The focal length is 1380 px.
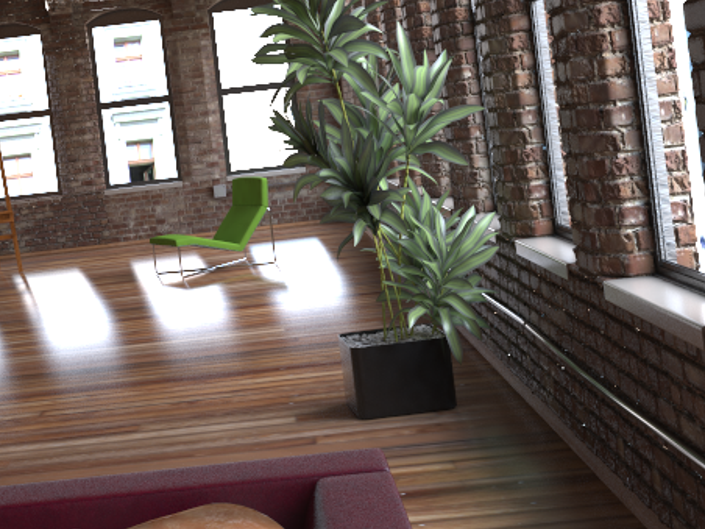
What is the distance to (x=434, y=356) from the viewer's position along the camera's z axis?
19.5 feet

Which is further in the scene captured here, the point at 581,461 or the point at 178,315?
the point at 178,315

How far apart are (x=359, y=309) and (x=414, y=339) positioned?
10.2 ft

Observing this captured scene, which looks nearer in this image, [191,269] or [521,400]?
[521,400]

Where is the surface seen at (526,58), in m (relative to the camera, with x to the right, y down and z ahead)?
(0.72, -0.85, 5.80)

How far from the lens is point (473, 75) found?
7.26 metres

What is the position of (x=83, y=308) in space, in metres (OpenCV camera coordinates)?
(-2.11, 0.35, 10.77)

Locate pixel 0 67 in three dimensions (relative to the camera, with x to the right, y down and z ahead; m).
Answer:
(-4.28, -2.38, 16.41)

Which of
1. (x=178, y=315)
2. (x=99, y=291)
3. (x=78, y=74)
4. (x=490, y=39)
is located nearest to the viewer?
(x=490, y=39)

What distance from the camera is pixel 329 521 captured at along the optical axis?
2.47 m

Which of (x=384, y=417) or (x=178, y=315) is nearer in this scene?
(x=384, y=417)

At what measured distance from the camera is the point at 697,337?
3519mm

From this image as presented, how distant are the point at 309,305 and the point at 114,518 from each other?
688 cm

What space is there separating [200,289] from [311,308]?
6.49 feet

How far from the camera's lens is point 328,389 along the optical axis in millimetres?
6676

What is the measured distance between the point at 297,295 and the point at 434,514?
5.72 meters

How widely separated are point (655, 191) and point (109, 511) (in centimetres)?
222

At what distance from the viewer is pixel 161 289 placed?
11.5m

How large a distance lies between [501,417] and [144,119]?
11.5 m

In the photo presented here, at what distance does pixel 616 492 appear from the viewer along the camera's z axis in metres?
4.57

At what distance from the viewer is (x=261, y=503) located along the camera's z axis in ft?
9.14

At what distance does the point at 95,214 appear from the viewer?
649 inches

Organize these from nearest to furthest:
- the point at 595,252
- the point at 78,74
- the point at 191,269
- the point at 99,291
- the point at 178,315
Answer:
the point at 595,252 < the point at 178,315 < the point at 99,291 < the point at 191,269 < the point at 78,74
